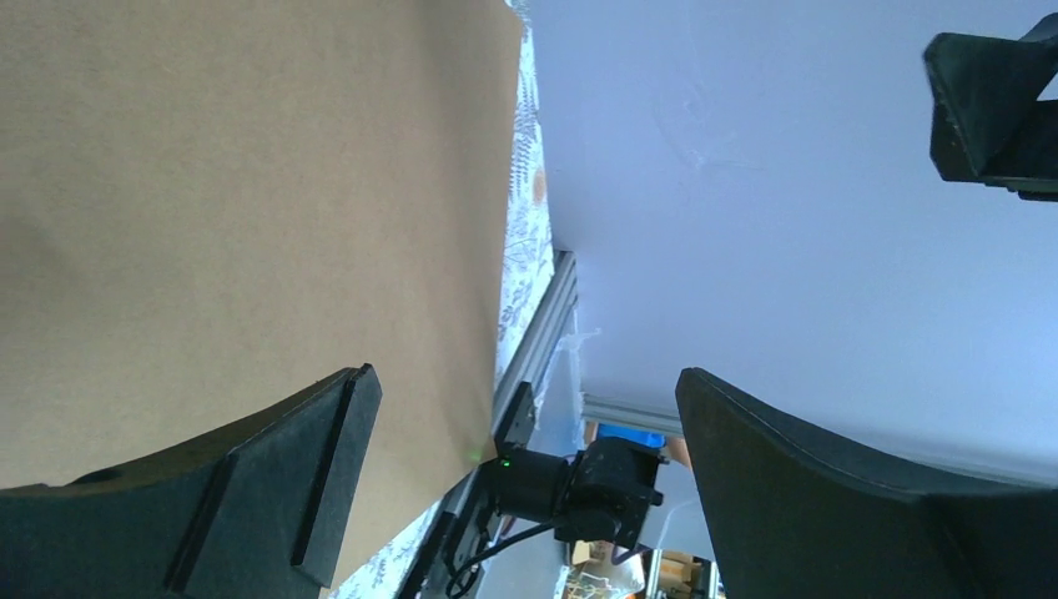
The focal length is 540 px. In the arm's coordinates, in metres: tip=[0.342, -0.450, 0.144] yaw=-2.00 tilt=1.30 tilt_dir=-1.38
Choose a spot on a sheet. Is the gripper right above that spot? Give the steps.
Sheet: at (538, 271)
Where the gripper would land: (180, 324)
Gap right in the image: about 0.411 m
Gap up in the image: about -0.067 m, ignoring height (the point only appears above the landing spot because of the viewpoint)
Image right, in the arm's axes = (cos(yaw), sin(yaw)) = (cos(-2.00), sin(-2.00)) = (-0.416, -0.909)
Image up, in the arm's axes = (-sin(yaw), cos(yaw)) = (0.909, -0.416)
Move = gap right * image right + gap up * image up = 0.411 * (-0.416, -0.909) + (-0.067) * (0.909, -0.416) = (-0.232, -0.346) m
Goal = tip + move = (0.342, -0.450) + (-0.232, -0.346) = (0.110, -0.796) m
Distance to move = sqrt((-0.232)^2 + (-0.346)^2) = 0.417 m
Lined up (within 0.02 m)? 0.417 >= 0.02, so no
